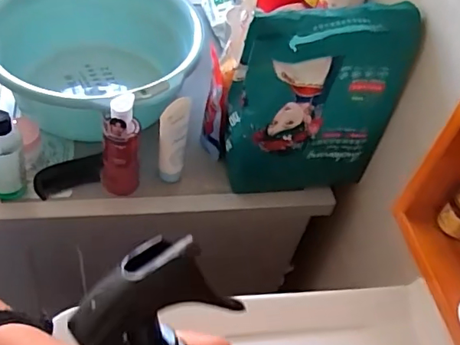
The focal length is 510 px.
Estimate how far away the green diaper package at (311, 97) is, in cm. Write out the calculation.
Edge pixels: (227, 93), (402, 93)
Real size ≈ 24.8 cm
Apparent size = 402 − 227 = 175 px
Depth = focal length × real size ÷ apparent size = 510 × 24.8 ÷ 175 = 72.3 cm
